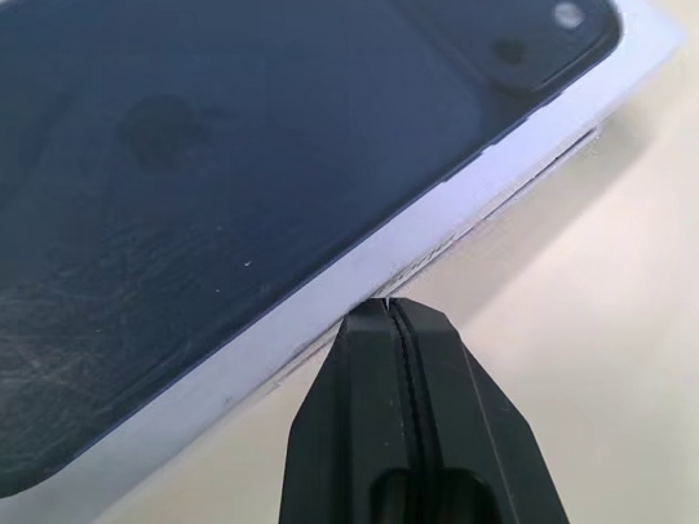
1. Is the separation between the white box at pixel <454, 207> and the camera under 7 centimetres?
No
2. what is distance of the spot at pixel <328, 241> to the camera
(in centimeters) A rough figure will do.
9 centimetres
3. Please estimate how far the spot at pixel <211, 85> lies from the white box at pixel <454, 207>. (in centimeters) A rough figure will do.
5 centimetres
